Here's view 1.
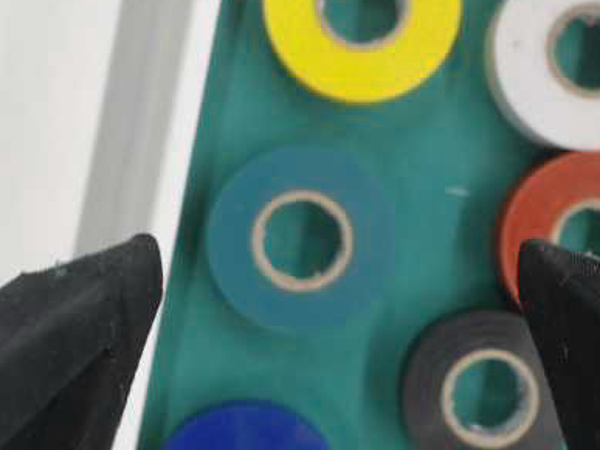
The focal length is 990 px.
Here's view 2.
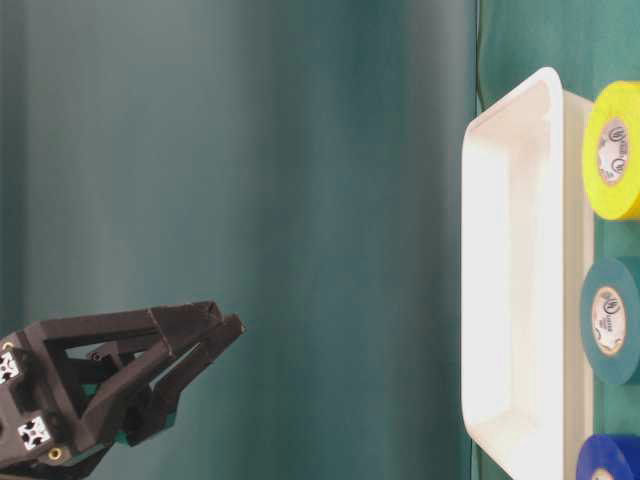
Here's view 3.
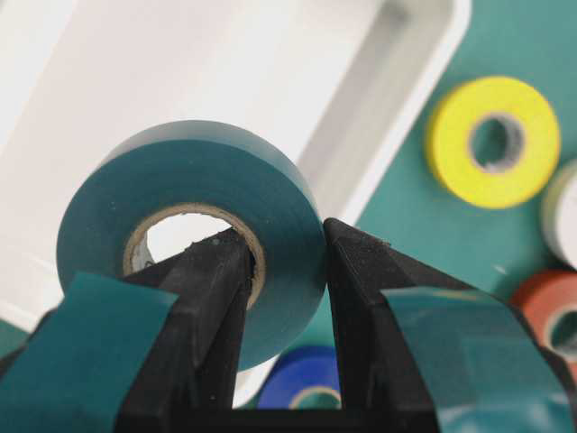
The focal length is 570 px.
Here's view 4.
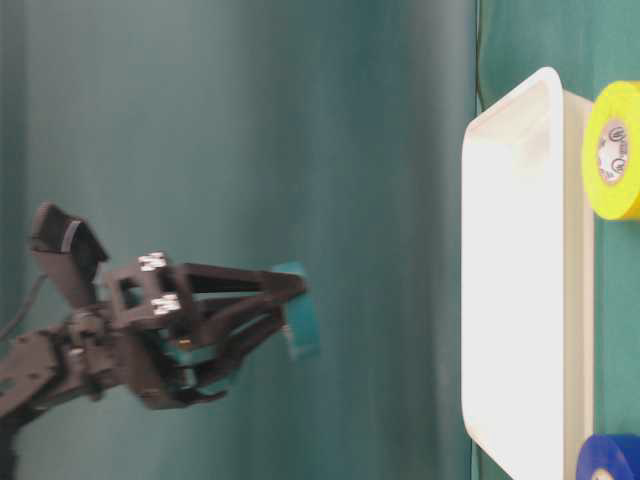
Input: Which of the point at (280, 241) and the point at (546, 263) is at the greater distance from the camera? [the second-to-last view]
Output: That's the point at (546, 263).
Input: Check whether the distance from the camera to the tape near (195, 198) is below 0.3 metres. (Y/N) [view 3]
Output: Y
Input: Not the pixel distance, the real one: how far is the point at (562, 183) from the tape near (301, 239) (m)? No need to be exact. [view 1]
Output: Roughly 0.10 metres in a straight line.
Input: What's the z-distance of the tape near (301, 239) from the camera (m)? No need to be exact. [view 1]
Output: 0.39 metres from the camera.
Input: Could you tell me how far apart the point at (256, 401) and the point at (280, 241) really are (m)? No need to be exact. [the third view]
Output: Straight line: 0.25 metres.
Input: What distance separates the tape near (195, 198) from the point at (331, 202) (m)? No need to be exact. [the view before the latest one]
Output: I'd say 0.21 metres.
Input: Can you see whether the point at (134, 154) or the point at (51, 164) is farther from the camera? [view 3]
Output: The point at (51, 164) is the farther one.
